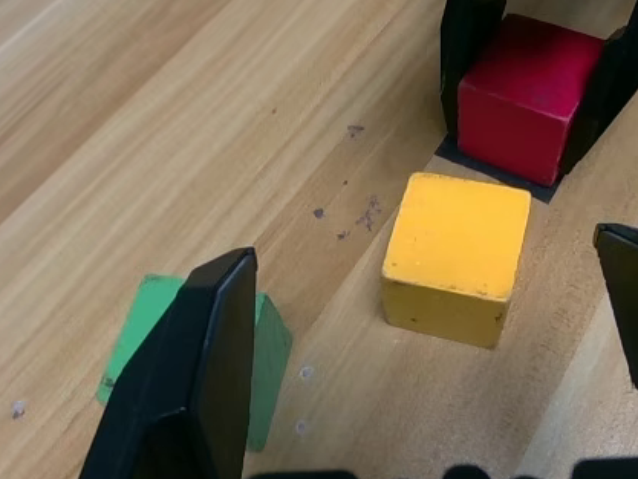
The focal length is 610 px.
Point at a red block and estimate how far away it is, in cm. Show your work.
Position in the image: (524, 100)
Endpoints: (494, 166), (551, 24)
Size in the image = √((551 − 494)² + (166 − 24)²) = 153 px
Real size ≈ 5.6 cm
Distance = focal length × real size ÷ size in the image = 610 × 5.6 ÷ 153 = 22.3 cm
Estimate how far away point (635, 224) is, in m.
0.224
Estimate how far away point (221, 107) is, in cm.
27.6
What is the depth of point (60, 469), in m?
0.196
